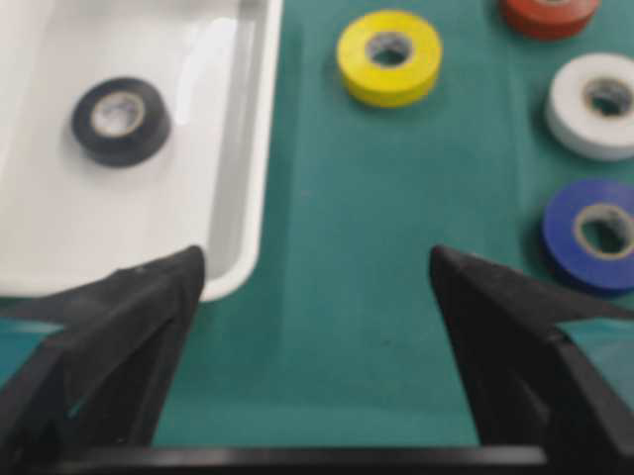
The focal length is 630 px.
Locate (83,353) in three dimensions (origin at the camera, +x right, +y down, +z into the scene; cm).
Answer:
(-3.4, 1.8, 9.6)

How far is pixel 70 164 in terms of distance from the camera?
17.90 inches

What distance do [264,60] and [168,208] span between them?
12.1 cm

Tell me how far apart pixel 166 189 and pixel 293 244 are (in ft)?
0.327

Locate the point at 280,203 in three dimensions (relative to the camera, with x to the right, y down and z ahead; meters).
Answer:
(-0.018, -0.020, 0.432)

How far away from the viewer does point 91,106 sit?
451mm

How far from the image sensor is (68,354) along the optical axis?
9.2 cm

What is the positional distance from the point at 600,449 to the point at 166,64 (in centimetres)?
45.9

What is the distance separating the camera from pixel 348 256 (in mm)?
411

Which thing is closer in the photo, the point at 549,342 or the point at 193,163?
the point at 549,342

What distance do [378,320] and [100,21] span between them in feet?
1.100

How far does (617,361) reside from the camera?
91mm

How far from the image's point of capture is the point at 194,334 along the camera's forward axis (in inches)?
15.54

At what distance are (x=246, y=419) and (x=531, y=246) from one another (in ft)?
0.687

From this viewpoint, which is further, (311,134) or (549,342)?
(311,134)

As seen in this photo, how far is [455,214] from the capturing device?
1.378 feet

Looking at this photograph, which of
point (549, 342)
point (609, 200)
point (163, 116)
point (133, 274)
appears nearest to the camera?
point (549, 342)

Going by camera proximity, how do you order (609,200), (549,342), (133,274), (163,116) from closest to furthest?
(549,342) → (133,274) → (609,200) → (163,116)

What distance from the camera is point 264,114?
0.414m

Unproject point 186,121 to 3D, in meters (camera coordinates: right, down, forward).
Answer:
(-0.089, -0.082, 0.465)

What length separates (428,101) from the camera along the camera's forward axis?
0.461 m

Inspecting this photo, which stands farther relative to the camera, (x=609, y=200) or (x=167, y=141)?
(x=167, y=141)

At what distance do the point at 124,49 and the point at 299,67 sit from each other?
14.1cm
